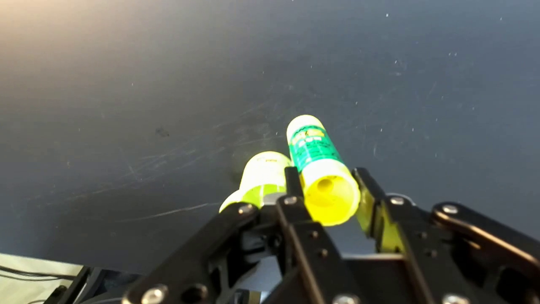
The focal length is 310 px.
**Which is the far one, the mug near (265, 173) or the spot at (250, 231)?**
That's the mug near (265, 173).

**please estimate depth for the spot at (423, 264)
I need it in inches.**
Somewhere near 3.3 in.

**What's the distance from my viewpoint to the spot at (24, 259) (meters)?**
Around 1.554 m.

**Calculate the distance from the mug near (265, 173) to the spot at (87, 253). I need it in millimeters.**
About 373 mm.

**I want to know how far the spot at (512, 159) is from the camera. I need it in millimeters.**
About 463 mm.

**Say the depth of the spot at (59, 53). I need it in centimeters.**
Roughly 41.2 cm.

